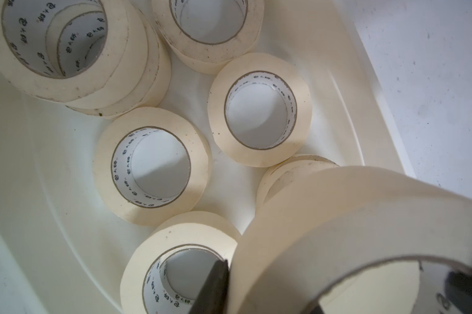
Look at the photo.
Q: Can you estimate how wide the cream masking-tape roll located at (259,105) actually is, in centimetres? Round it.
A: 11 cm
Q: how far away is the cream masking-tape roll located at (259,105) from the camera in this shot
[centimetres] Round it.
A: 26 cm
